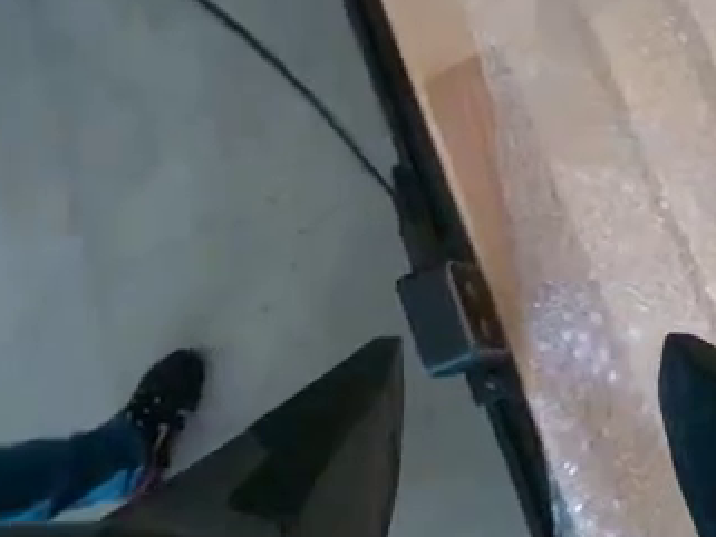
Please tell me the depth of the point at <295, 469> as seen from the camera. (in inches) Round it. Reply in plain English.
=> Maybe 3 inches.
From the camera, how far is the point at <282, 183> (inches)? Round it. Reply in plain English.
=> It's 53 inches away.
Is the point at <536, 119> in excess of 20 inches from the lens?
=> no
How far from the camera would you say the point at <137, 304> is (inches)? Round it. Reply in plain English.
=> Maybe 57 inches.
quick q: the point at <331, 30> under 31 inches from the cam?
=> no
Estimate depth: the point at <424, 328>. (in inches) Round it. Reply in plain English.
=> I'd say 12 inches.
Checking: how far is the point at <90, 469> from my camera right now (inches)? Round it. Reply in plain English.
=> Around 44 inches.
